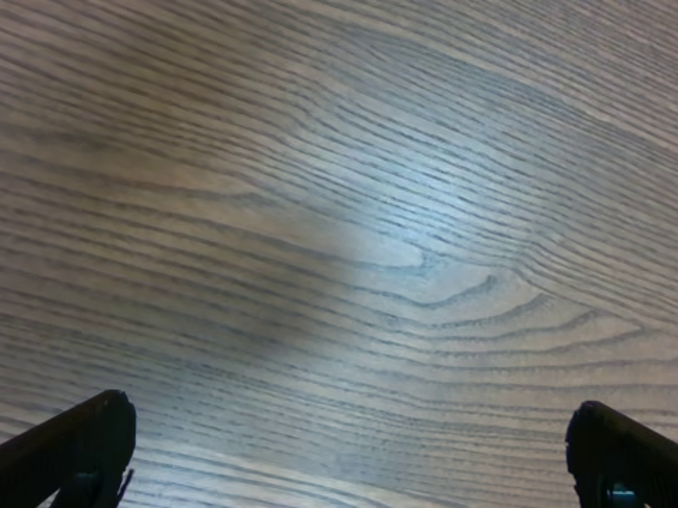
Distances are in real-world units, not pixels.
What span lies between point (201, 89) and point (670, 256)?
0.24 metres

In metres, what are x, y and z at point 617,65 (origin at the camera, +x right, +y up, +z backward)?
(0.134, 0.091, -0.215)

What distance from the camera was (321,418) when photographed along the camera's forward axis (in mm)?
222

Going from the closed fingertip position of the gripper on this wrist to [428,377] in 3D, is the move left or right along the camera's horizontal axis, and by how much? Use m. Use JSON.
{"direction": "right", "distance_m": 0.042}

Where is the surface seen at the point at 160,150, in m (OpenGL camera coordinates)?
(-0.075, 0.044, -0.195)

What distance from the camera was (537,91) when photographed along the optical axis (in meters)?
0.21

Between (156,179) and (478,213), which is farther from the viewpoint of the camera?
(478,213)

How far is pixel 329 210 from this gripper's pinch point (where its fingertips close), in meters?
0.12

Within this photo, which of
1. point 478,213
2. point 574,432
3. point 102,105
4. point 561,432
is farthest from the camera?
point 561,432

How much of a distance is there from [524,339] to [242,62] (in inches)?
7.35

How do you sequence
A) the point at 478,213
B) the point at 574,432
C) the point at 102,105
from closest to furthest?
the point at 574,432
the point at 102,105
the point at 478,213

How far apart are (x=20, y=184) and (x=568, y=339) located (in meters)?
0.26

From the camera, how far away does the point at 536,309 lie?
0.23m

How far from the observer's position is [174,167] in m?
0.20

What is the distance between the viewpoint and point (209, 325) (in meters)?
0.21

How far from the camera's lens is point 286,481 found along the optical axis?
0.736ft

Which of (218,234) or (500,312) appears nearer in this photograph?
(218,234)

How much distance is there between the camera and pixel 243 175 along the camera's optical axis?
20.1cm

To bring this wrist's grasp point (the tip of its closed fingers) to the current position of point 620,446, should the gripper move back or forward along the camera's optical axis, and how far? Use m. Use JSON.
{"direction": "back", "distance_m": 0.019}

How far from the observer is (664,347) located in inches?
9.50

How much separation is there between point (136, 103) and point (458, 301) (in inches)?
6.62

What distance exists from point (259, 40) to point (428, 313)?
5.68 inches

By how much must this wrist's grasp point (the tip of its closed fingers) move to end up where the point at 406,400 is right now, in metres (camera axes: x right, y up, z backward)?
(0.031, -0.039, -0.131)

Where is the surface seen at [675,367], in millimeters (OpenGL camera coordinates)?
(186, -63, -244)

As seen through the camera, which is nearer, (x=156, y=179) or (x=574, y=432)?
(x=574, y=432)

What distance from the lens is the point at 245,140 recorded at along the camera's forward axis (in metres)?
0.20

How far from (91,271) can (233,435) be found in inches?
3.86
